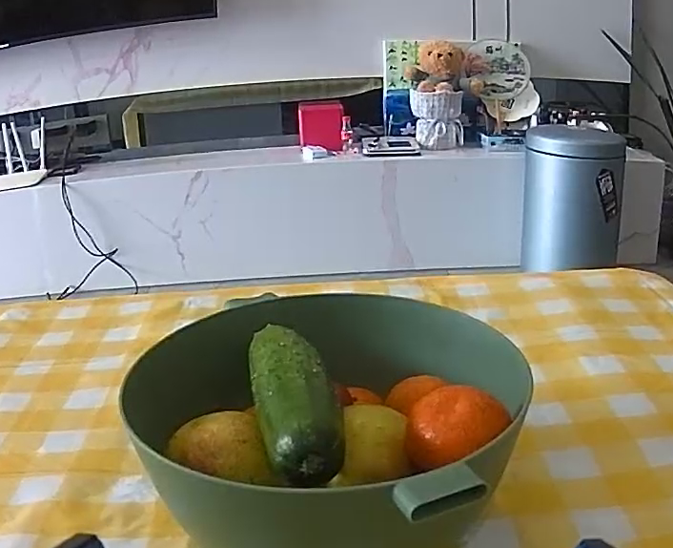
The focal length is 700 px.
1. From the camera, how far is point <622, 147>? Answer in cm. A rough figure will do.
Roughly 156 centimetres from the viewpoint.
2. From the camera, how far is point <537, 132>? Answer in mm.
The camera is 1646 millimetres from point <537, 132>.
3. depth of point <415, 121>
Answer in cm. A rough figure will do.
The camera is 196 centimetres from point <415, 121>.
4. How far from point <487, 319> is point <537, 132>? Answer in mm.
Just about 1187 millimetres.
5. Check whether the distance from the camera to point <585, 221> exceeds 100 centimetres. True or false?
True
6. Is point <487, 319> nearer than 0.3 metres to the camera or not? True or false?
False
